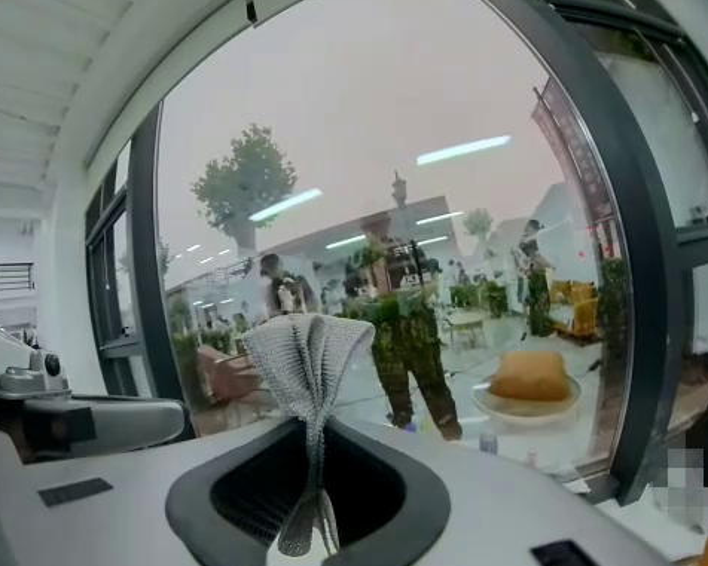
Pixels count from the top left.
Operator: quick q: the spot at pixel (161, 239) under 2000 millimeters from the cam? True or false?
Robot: True.
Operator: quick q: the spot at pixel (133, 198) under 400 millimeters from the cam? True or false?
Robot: False.
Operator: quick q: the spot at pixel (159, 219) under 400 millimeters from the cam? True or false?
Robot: False.
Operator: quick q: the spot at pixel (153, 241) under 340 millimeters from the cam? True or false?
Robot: False.
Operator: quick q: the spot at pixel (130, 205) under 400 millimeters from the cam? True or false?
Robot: False.
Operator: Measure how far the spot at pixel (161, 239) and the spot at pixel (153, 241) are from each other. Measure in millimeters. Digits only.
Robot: 44
